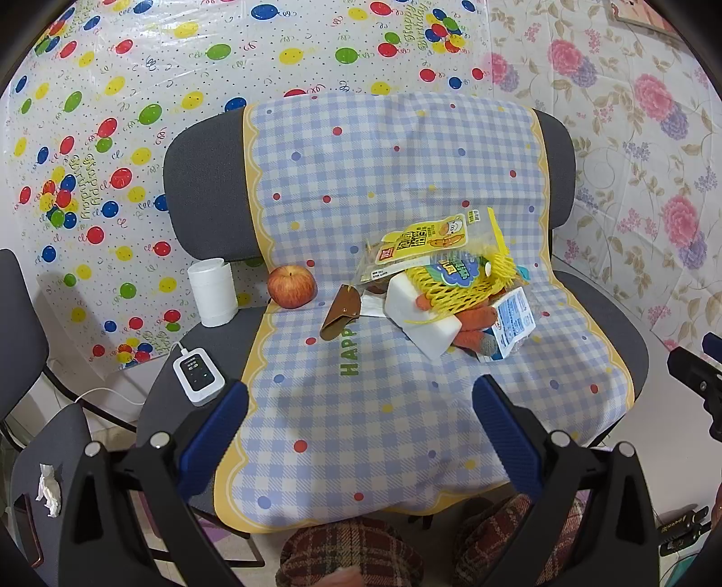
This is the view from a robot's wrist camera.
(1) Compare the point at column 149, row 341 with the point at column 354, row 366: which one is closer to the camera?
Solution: point at column 354, row 366
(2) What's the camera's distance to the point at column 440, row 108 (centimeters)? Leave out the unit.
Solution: 39
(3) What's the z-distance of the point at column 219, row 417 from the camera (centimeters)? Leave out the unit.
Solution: 8
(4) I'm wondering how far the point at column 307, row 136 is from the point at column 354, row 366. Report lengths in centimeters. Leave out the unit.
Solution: 36
